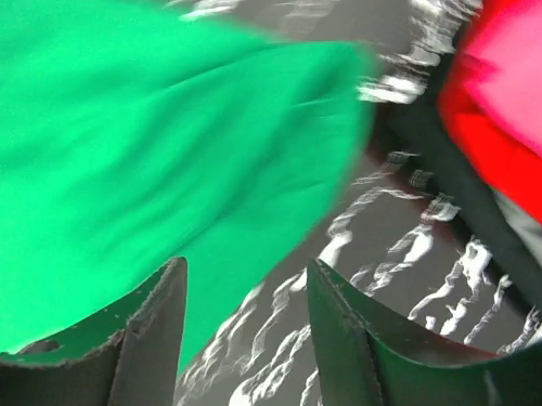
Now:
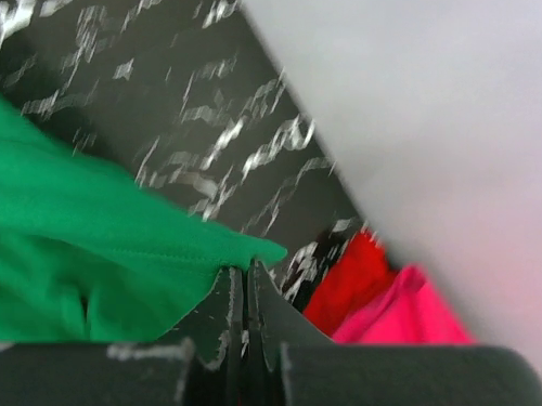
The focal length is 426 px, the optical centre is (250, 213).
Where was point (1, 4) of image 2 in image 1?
out of view
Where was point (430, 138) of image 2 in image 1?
out of view
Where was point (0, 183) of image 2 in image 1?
out of view
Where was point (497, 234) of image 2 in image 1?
out of view
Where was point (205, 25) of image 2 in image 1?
out of view
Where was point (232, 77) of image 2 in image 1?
out of view
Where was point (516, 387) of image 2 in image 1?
on the gripper
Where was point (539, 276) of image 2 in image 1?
out of view
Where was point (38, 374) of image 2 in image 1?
on the gripper
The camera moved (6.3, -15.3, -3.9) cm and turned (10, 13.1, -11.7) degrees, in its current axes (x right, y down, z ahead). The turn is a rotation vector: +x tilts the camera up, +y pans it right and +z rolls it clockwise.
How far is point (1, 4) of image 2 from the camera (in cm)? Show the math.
Same point in image 1: out of view, so can't triangulate
Estimated depth ≈ 30.6 cm
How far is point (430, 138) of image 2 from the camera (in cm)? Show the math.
Same point in image 1: out of view, so can't triangulate
Estimated depth ≈ 32.2 cm
